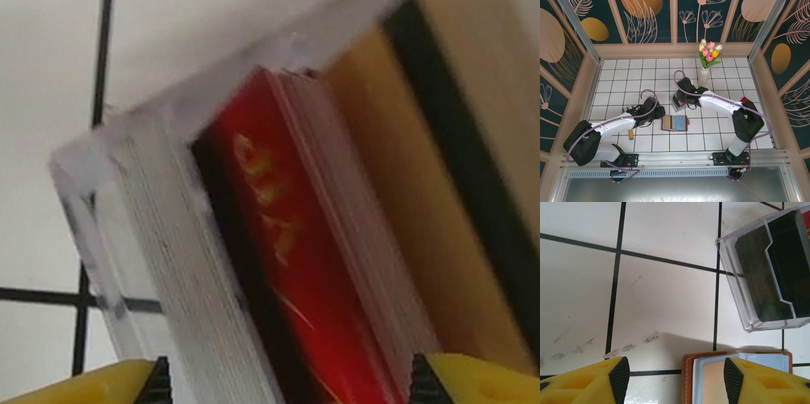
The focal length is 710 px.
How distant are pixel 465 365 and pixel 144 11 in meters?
0.16

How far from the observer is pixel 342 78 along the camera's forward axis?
0.472ft

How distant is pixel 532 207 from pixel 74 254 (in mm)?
140

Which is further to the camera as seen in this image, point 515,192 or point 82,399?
point 515,192

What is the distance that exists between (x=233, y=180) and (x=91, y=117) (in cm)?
7.3

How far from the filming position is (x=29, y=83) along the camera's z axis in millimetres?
220

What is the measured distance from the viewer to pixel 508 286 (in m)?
0.13

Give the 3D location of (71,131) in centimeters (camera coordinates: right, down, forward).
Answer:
(-6.1, -2.2, 21.6)

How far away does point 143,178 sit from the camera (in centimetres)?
15.0

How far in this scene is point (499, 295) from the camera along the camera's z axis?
12.8 cm

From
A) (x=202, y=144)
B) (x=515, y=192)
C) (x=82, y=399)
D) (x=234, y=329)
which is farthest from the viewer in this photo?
(x=202, y=144)

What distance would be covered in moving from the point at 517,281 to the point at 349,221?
3.1cm

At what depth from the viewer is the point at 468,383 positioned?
0.268ft

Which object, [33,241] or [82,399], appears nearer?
[82,399]

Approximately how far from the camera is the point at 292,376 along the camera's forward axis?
16.4 cm

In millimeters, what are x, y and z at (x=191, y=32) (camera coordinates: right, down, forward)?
(-23, -51, 209)

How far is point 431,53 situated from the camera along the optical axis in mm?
126

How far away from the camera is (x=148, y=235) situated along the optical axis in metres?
0.15

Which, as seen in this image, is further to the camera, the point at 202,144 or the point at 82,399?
the point at 202,144

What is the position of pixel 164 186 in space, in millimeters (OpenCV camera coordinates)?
(-22, -4, 149)

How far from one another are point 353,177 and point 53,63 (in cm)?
12.3

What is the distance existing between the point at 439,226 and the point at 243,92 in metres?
0.05

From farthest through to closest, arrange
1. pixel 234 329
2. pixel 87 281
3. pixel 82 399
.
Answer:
1. pixel 87 281
2. pixel 234 329
3. pixel 82 399
